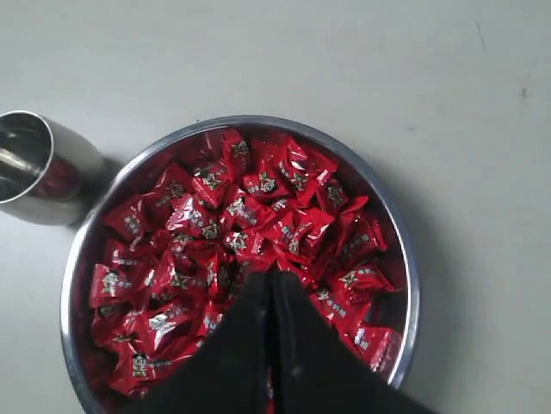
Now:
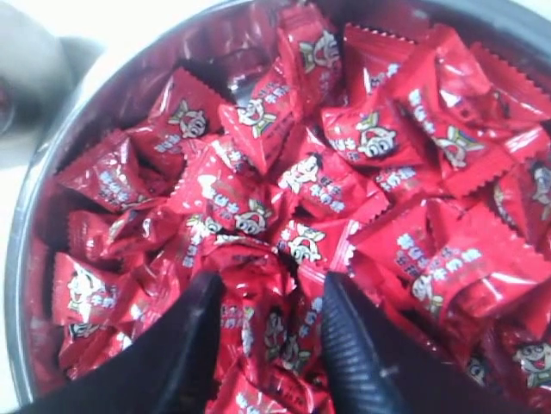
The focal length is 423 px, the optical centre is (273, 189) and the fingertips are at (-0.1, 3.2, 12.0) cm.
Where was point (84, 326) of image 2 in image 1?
[107, 308]
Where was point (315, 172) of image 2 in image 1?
[241, 204]
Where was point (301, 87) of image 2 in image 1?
[233, 166]
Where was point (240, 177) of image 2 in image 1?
[204, 209]
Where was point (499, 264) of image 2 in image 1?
[318, 223]
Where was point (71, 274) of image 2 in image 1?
[104, 274]
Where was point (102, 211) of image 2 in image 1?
[123, 240]
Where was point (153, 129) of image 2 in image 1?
[156, 193]
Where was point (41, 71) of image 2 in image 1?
[94, 169]
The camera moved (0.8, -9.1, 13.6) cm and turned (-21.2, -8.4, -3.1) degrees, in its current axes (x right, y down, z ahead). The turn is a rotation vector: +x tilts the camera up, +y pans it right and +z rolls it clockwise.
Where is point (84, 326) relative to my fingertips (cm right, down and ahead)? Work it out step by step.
Same point in image 1: (107, 308)
Lens distortion: small
Corrected for the turn = (107, 308) rotated by (21.2, 8.4, 3.1) degrees = (178, 140)
Shift in y = 140 - 326 = -186 px
Pixels from centre = 140 - 189 = -49 px
Depth = (focal length * move down - pixels from centre * move ahead) / shift = (423 * (-9.1) - (-49) * 13.6) / (-186) = (-3849.3 - (-666.4)) / (-186) = -3182.9 / (-186) = 17.1 cm
Right of the camera = (x - centre x) * depth / focal length = (84 - 273) * 17.1 / 423 = -7.6 cm
Down from the camera = (y - centre y) * depth / focal length = (326 - 189) * 17.1 / 423 = 5.5 cm
Offset = (right, down, depth) - fingertips = (-7.6, 5.5, 17.1) - (-0.1, 3.2, 12.0) = (-7.5, 2.3, 5.1) cm
Between the fingers? no
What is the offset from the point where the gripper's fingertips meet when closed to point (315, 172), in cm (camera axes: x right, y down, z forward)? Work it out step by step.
Same point in image 1: (241, 204)
Lens distortion: small
Corrected for the turn = (241, 204) rotated by (21.2, 8.4, 3.1) degrees = (307, 42)
Shift in y = 42 - 172 = -130 px
Pixels from centre = 42 - 189 = -147 px
Depth = (focal length * move down - pixels from centre * move ahead) / shift = (423 * (-9.1) - (-147) * 13.6) / (-130) = (-3849.3 - (-1999.2)) / (-130) = -1850.1 / (-130) = 14.2 cm
Right of the camera = (x - centre x) * depth / focal length = (315 - 273) * 14.2 / 423 = 1.4 cm
Down from the camera = (y - centre y) * depth / focal length = (172 - 189) * 14.2 / 423 = -0.6 cm
Offset = (right, down, depth) - fingertips = (1.4, -0.6, 14.2) - (-0.1, 3.2, 12.0) = (1.5, -3.8, 2.2) cm
Between the fingers? no
